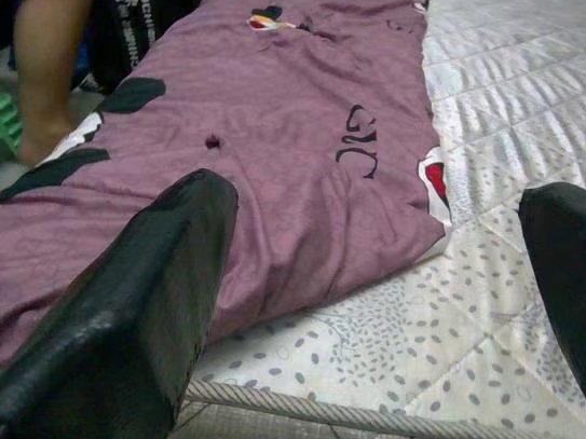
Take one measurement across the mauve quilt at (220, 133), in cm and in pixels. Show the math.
Actual size ≈ 42.6 cm
Endpoints: (54, 153), (429, 110)
Apparent size = √((429 − 54)² + (153 − 110)²) = 377 px
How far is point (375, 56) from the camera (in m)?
0.655
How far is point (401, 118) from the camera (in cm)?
53.0
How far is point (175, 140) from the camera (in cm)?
46.7
